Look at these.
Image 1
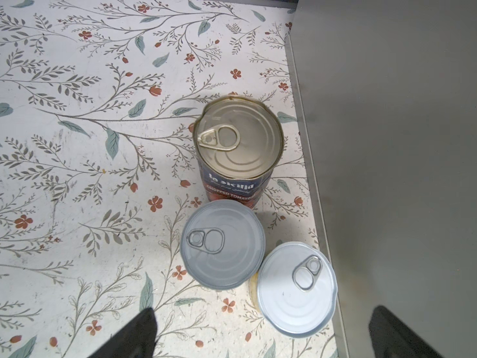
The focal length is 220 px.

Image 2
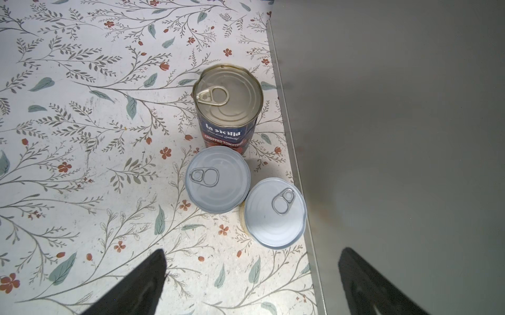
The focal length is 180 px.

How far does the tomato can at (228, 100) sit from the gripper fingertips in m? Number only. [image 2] 0.14
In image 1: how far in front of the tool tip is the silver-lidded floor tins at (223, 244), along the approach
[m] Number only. 0.09
